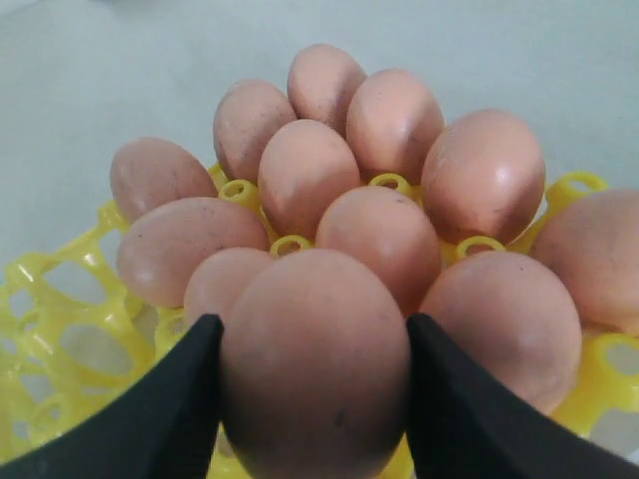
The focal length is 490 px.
Operator: Distance of pixel (212, 282) from the lens? I need it in cm. Roughly is fine. Spell it out.
Robot: Fifteen centimetres.
Operator: How far away from the viewer does the egg @ (315, 359) sit? I need it in cm. Roughly is fine. Spell it out.
Robot: Nine centimetres.
Operator: What's the camera depth reading for pixel (426, 234)? I need it in cm. Roughly is fine. Spell it out.
Robot: Sixteen centimetres.
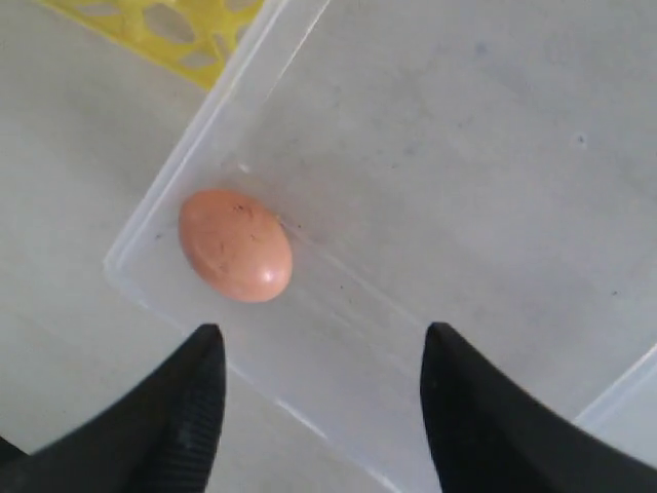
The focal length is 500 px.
Operator: Distance of the egg @ (234, 244) from the lens? I need it in cm. Roughly is fine. Spell it out.
Robot: Twenty-one centimetres.
Operator: How far away from the viewer does the tray @ (194, 26) sit? I need it in cm. Roughly is fine. Spell it out.
Robot: Twenty-four centimetres.
Operator: What's the camera depth reading for pixel (342, 117)? I need it in cm. Roughly is fine. Spell it out.
Robot: Twenty-four centimetres.
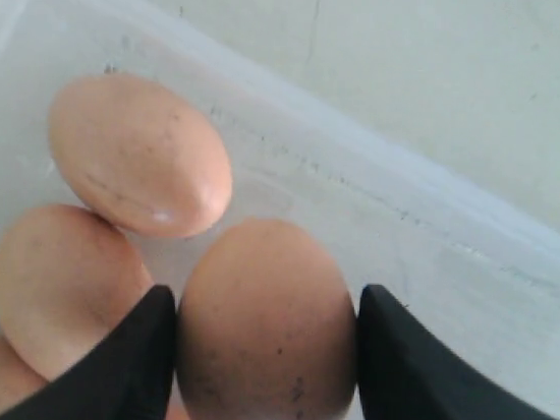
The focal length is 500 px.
Operator: Distance of pixel (372, 18) from the lens? I need it in cm. Roughly is fine. Spell it out.
Robot: Eighteen centimetres.
Operator: How far away from the viewer does the box floor @ (435, 241) sit? I need it in cm. Roughly is fine. Spell it out.
Robot: Nineteen centimetres.
Operator: What's the camera depth reading for pixel (557, 147)? I need it in cm. Roughly is fine. Spell it out.
Robot: Nineteen centimetres.
